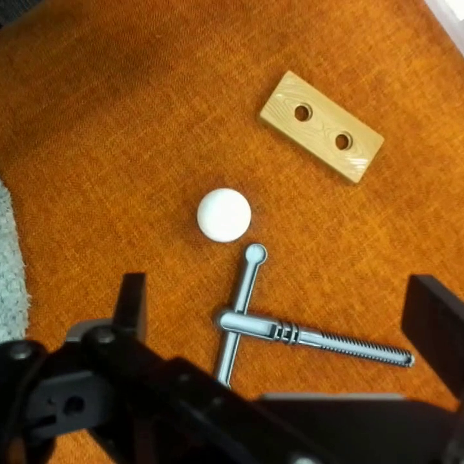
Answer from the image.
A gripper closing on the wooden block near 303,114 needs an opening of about 4.1 centimetres.
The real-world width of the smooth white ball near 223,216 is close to 3.7 centimetres.
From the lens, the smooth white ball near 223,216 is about 32.8 centimetres away.
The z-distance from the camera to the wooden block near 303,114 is 35.5 centimetres.
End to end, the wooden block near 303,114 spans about 8.8 centimetres.
